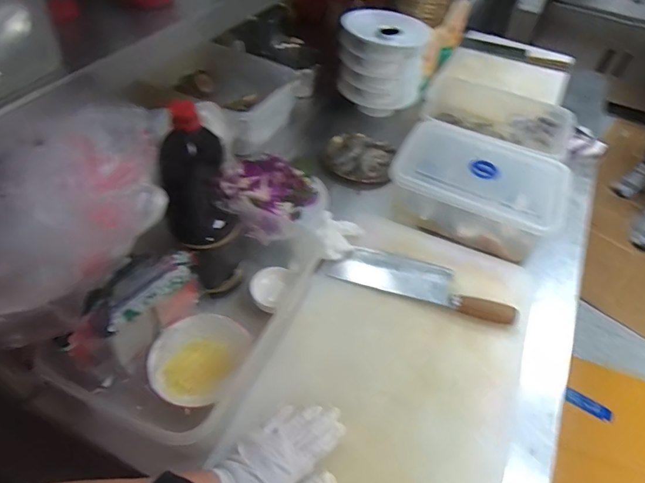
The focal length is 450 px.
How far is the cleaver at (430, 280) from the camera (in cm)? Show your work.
Opposite edges: (327, 259), (518, 313)
True span ≈ 33.0 cm
Span in the image = √((518 - 327)² + (313 - 259)²) = 198 px
Depth = focal length × true span / span in the image = 450 × 33.0 / 198 = 75.0 cm
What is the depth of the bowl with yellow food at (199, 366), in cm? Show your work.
Opposite edges: (223, 315), (168, 402)
True span ≈ 14.1 cm
Span in the image = √((223 - 168)² + (402 - 315)²) = 103 px
Depth = focal length × true span / span in the image = 450 × 14.1 / 103 = 61.6 cm
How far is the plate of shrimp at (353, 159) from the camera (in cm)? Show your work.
Opposite edges: (319, 156), (394, 156)
True span ≈ 16.1 cm
Span in the image = 394 - 319 = 75 px
Depth = focal length × true span / span in the image = 450 × 16.1 / 75 = 96.6 cm
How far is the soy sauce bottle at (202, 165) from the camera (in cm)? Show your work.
Opposite edges: (179, 99), (207, 247)
True span ≈ 19.8 cm
Span in the image = √((207 - 179)² + (247 - 99)²) = 151 px
Depth = focal length × true span / span in the image = 450 × 19.8 / 151 = 59.0 cm
